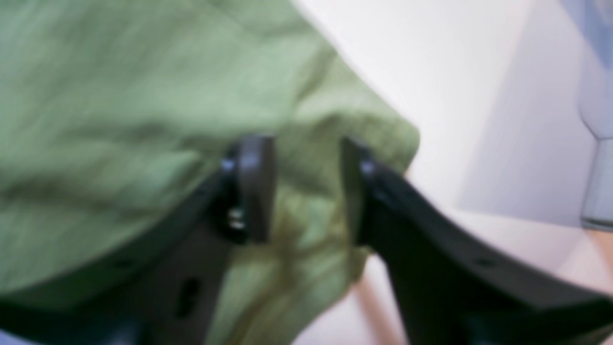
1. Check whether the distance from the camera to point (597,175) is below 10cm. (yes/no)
no
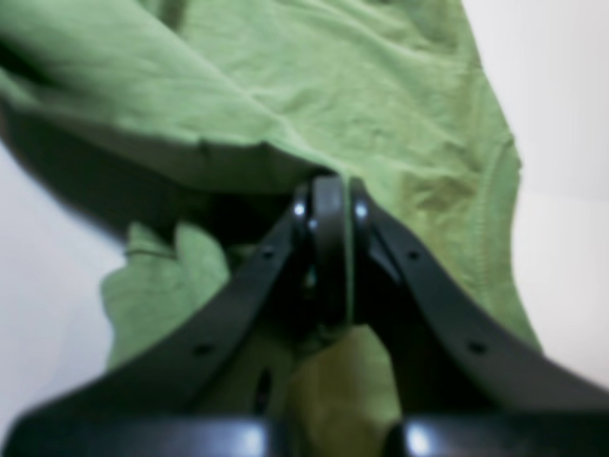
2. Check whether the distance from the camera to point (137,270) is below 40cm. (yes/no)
yes
